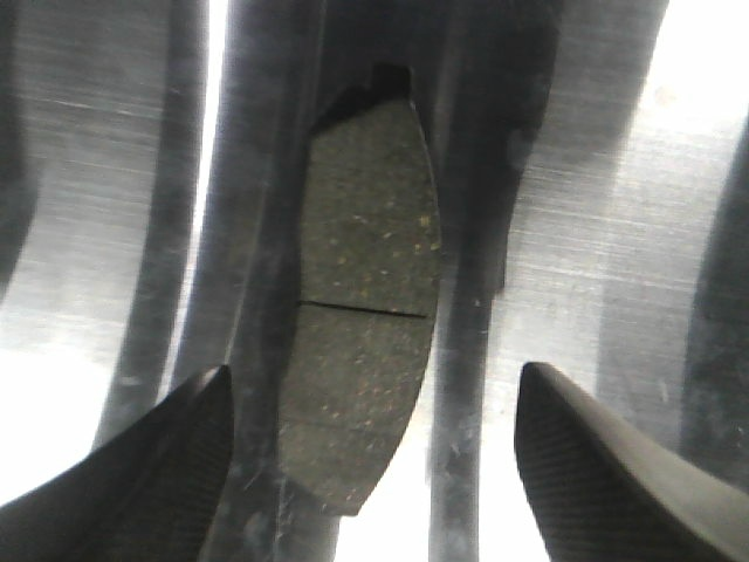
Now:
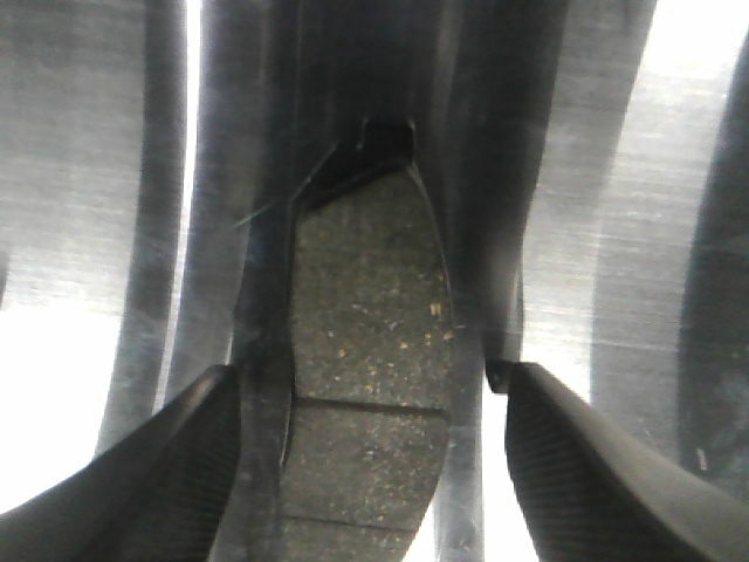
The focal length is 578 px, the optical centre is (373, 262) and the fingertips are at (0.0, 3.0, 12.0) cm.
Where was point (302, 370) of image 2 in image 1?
[307, 275]
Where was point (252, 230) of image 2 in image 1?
[270, 157]
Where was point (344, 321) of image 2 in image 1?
[346, 230]
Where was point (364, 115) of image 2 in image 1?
[372, 60]
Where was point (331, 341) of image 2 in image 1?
[333, 248]
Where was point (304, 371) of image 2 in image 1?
[309, 276]
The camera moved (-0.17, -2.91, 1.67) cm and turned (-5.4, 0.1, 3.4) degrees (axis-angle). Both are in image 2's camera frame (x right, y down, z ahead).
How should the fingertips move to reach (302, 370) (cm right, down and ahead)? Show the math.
Match in image 1: (307, 275)
Lens distortion: small
Corrected for the turn = (307, 275) rotated by (5.4, -0.1, -3.4) degrees = (305, 224)
Shift in y = 224 - 370 = -146 px
Pixels from centre = 224 - 262 = -38 px
Depth = (focal length * move down - pixels from centre * move ahead) / shift = (578 * (-2.91) - (-38) * 1.67) / (-146) = (-1681.98 - (-63.46)) / (-146) = -1618.52 / (-146) = 11.1 cm
Right of the camera = (x - centre x) * depth / focal length = (302 - 373) * 11.1 / 578 = -1.4 cm
Down from the camera = (y - centre y) * depth / focal length = (370 - 262) * 11.1 / 578 = 2.1 cm
From the fingertips = (right, down, depth) - fingertips = (-1.4, 2.1, 11.1) - (0.0, 3.0, 12.0) = (-1.4, -0.9, -0.9) cm
If I closed now, would that point be between the fingertips? maybe
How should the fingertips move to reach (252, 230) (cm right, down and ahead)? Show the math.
Match in image 1: (270, 157)
Lens distortion: small
Corrected for the turn = (270, 157) rotated by (5.4, -0.1, -3.4) degrees = (259, 106)
Shift in y = 106 - 230 = -124 px
Pixels from centre = 106 - 262 = -156 px
Depth = (focal length * move down - pixels from centre * move ahead) / shift = (578 * (-2.91) - (-156) * 1.67) / (-124) = (-1681.98 - (-260.52)) / (-124) = -1421.46 / (-124) = 11.5 cm
Right of the camera = (x - centre x) * depth / focal length = (252 - 373) * 11.5 / 578 = -2.4 cm
Down from the camera = (y - centre y) * depth / focal length = (230 - 262) * 11.5 / 578 = -0.6 cm
From the fingertips = (right, down, depth) - fingertips = (-2.4, -0.6, 11.5) - (0.0, 3.0, 12.0) = (-2.4, -3.6, -0.5) cm
If I closed now, would that point be between the fingertips? no
